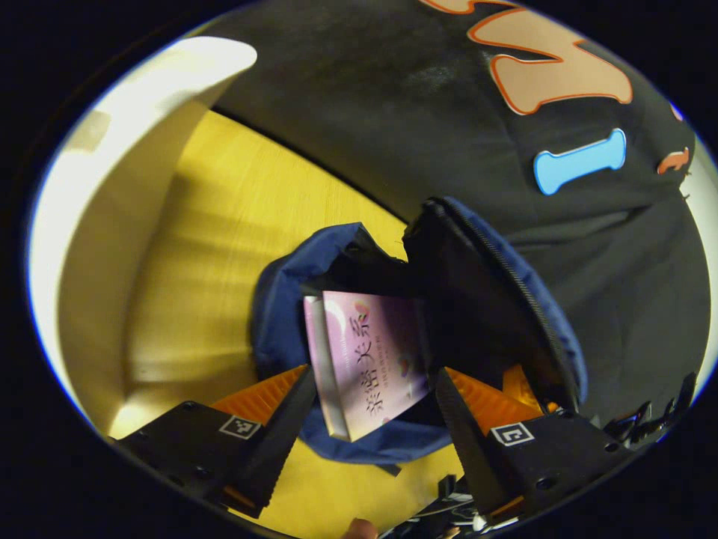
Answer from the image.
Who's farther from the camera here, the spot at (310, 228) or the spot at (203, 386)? the spot at (310, 228)
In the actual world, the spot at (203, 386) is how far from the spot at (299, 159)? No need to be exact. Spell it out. thirty-nine centimetres
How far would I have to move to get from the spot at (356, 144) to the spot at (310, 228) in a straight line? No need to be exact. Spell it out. seventeen centimetres
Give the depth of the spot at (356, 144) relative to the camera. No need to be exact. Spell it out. thirty-four centimetres
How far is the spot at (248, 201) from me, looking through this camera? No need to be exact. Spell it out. twenty-seven centimetres
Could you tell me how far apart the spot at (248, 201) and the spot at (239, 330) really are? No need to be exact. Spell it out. eighteen centimetres
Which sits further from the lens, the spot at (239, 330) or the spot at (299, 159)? the spot at (299, 159)
